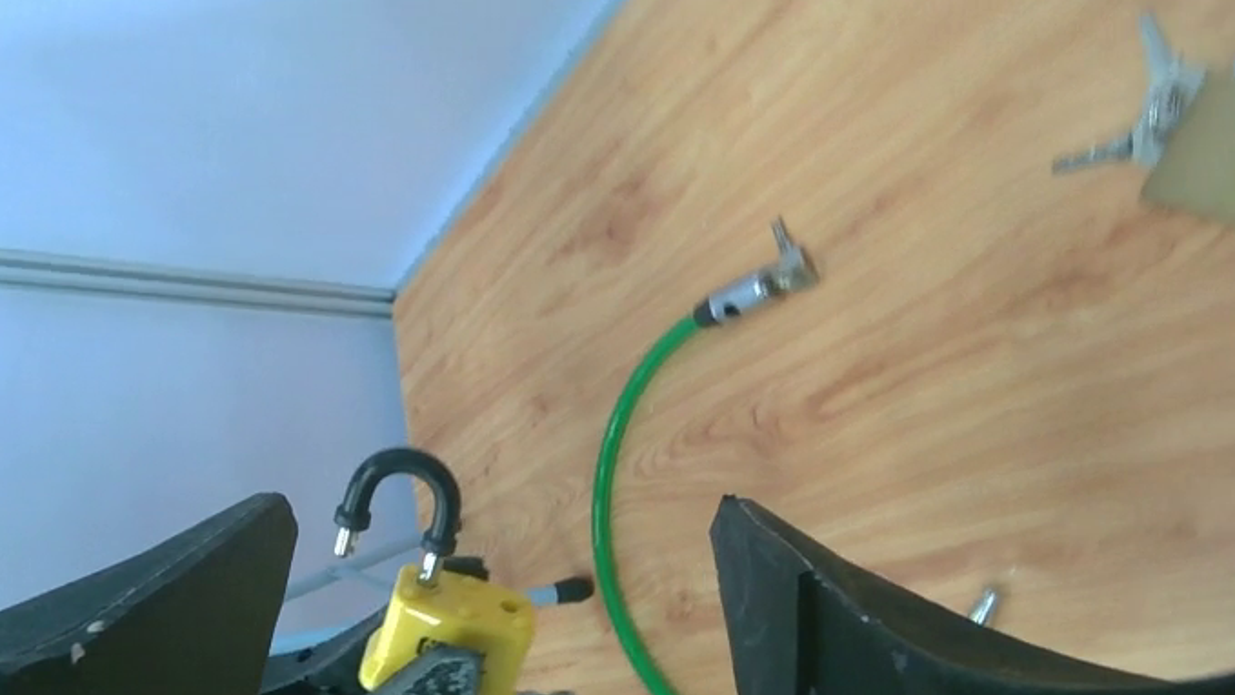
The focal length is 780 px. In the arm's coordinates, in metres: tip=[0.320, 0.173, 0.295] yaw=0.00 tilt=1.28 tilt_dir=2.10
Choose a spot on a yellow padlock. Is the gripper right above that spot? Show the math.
Yellow padlock: at (470, 614)
Going straight down, the gripper lands at: (1157, 500)
Error right in the picture ≈ -0.075 m
Error up in the picture ≈ -0.031 m
Picture right, in the arm's axes = (cos(yaw), sin(yaw)) = (cos(0.00), sin(0.00)) = (1.000, 0.000)
Picture up, in the arm's axes = (-sin(yaw), cos(yaw)) = (0.000, 1.000)
Move = error right * picture right + error up * picture up = -0.075 * (1.000, 0.000) + (-0.031) * (0.000, 1.000) = (-0.075, -0.031) m
Goal = tip + move = (0.320, 0.173) + (-0.075, -0.031) = (0.245, 0.142) m
Distance to move = sqrt((-0.075)^2 + (-0.031)^2) = 0.081 m
Lined up (within 0.02 m)? 0.081 >= 0.02, so no
